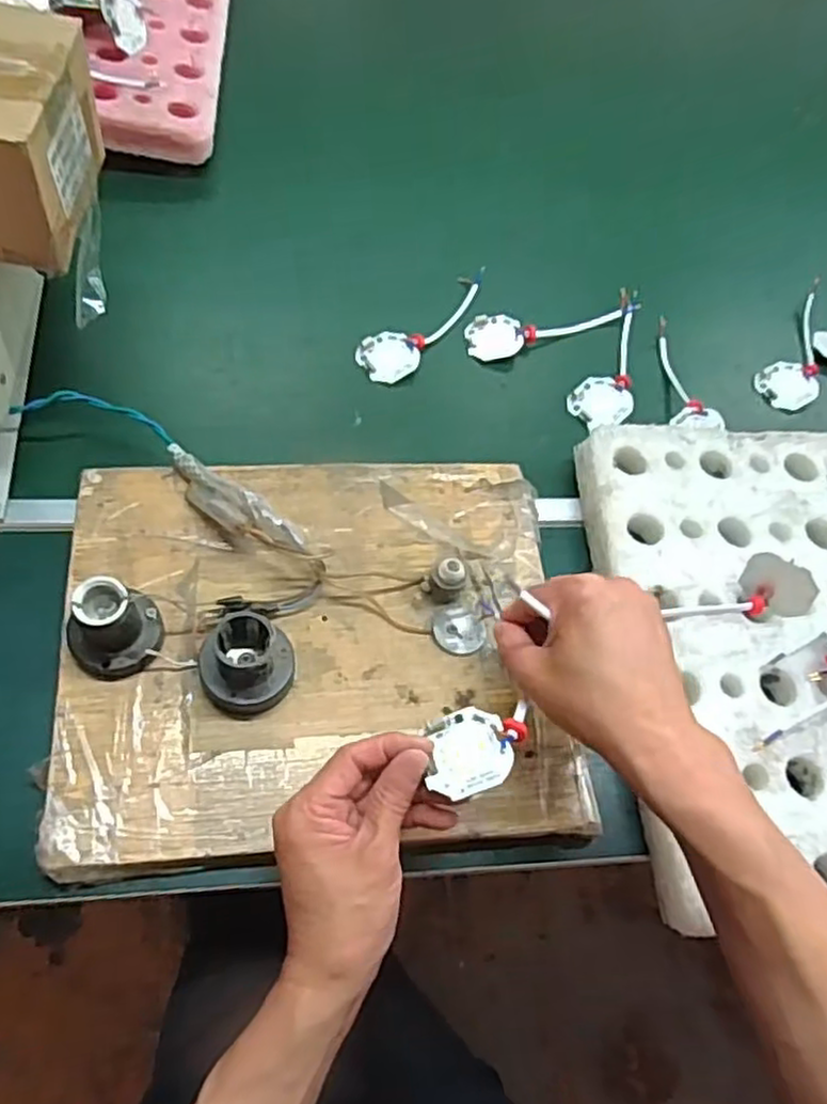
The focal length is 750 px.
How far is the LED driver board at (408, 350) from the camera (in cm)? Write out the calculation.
Edges: (354, 357), (480, 289)
Physical size ~ 12.8 cm
Size in pixels = sqrt((480 - 354)**2 + (357 - 289)**2) = 143 px
Distance from the camera = focal length * physical size / size in pixels = 750 * 12.8 / 143 = 67.1 cm
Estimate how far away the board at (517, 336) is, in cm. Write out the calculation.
Edges: (464, 336), (633, 306)
Physical size ~ 15.7 cm
Size in pixels = sqrt((633 - 464)**2 + (336 - 306)**2) = 172 px
Distance from the camera = focal length * physical size / size in pixels = 750 * 15.7 / 172 = 68.5 cm
